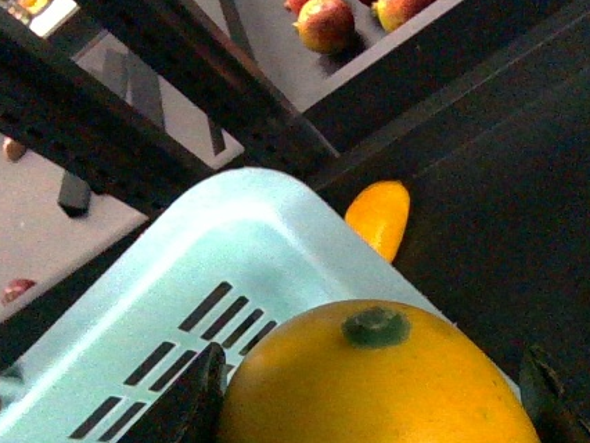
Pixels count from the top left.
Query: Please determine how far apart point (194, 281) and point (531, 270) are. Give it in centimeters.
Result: It's about 39.7 cm.
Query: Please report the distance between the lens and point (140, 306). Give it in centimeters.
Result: I'd estimate 19.4 cm.
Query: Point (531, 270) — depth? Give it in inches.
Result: Its depth is about 19.7 in.
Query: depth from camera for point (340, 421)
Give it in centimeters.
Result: Point (340, 421) sits about 7.1 cm away.
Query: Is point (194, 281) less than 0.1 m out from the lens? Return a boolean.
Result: false
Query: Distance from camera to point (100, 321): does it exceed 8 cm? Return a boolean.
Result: true
